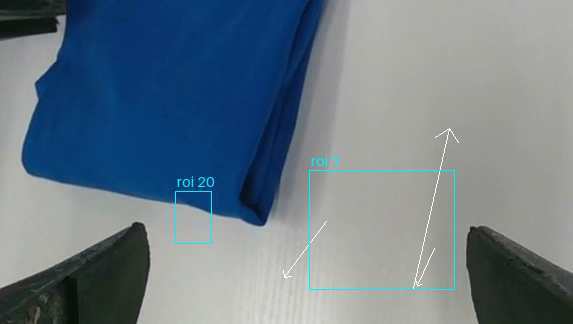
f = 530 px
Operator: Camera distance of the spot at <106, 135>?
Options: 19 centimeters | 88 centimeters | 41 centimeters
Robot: 41 centimeters
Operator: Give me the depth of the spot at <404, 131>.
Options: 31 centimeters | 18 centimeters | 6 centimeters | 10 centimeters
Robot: 31 centimeters
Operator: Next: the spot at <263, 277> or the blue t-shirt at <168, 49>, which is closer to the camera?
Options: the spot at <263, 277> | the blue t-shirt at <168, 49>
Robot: the spot at <263, 277>
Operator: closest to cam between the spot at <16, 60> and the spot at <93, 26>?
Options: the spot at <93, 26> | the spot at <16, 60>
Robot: the spot at <93, 26>
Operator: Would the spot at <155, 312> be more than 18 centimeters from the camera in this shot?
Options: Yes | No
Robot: Yes
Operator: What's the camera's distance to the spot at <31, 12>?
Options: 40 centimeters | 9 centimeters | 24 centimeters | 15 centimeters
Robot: 40 centimeters
